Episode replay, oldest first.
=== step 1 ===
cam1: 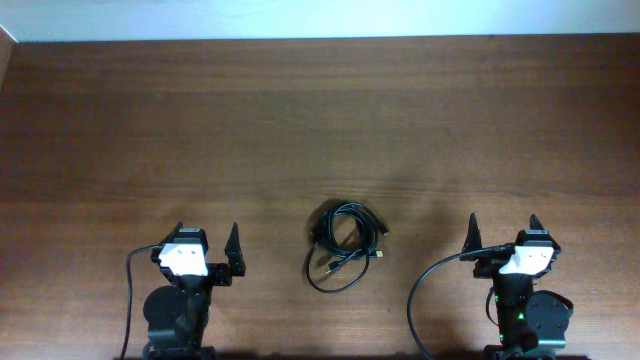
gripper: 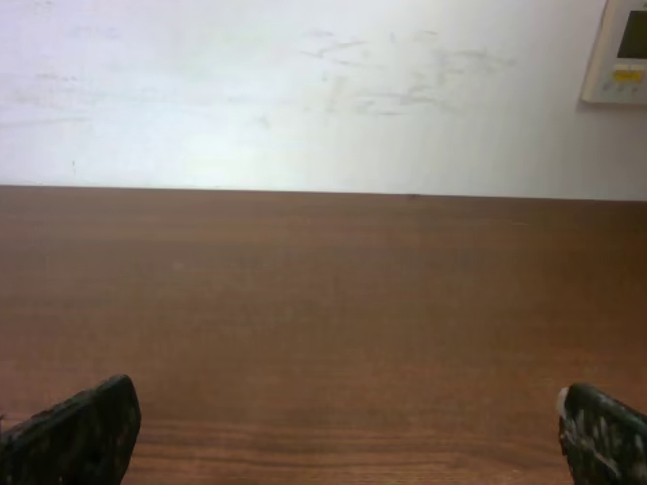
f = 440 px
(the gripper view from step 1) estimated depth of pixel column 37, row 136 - 0.611 meters.
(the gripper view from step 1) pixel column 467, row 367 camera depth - 0.336 meters.
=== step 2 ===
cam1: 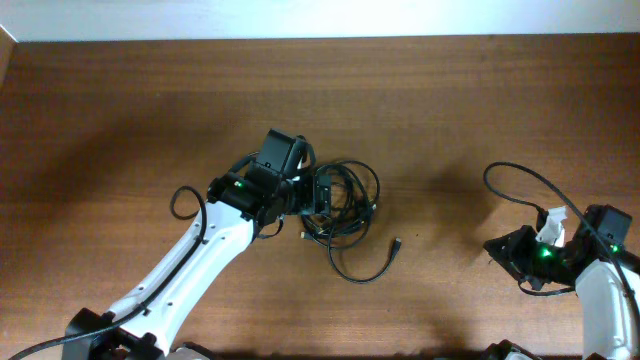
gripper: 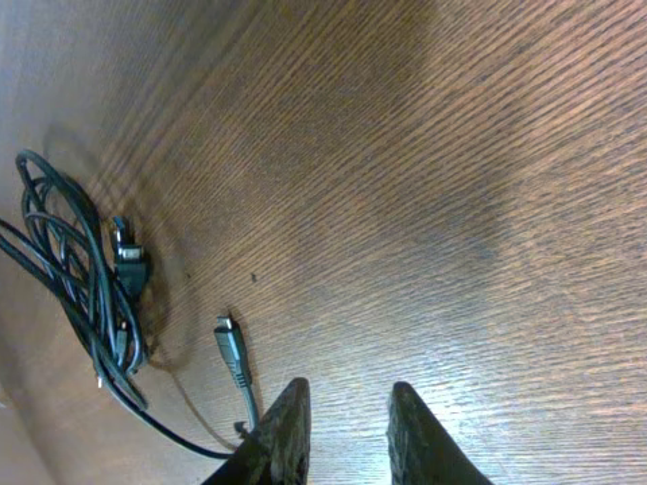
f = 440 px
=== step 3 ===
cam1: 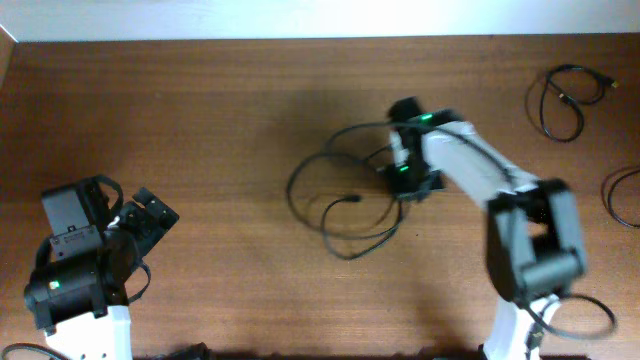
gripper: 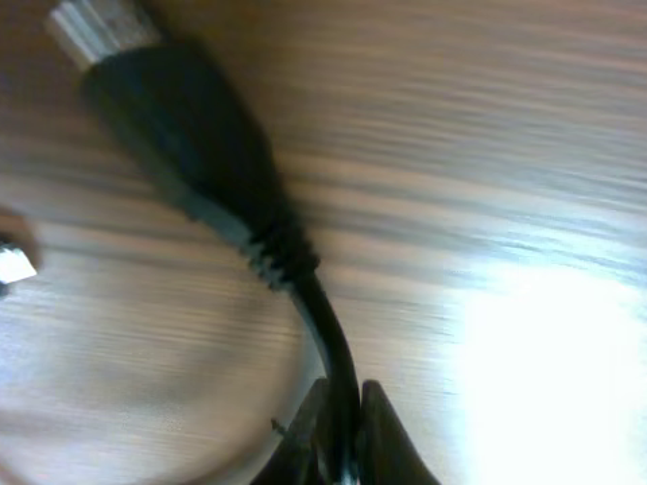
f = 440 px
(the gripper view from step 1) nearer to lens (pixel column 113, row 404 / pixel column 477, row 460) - Pixel column 113, row 404.
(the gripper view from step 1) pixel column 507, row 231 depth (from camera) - 0.536 meters.
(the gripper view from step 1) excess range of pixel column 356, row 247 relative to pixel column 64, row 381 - 0.172 meters.
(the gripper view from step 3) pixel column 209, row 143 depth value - 0.094 meters.
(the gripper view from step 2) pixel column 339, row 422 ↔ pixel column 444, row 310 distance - 0.100 meters.
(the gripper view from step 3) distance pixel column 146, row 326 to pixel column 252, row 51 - 0.088 meters.
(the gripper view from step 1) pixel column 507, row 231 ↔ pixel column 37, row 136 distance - 0.634 meters.
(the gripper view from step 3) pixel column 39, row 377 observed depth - 0.152 meters.
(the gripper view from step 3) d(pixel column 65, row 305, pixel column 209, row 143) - 0.079 meters.
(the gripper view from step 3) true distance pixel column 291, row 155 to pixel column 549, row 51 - 0.062 meters.
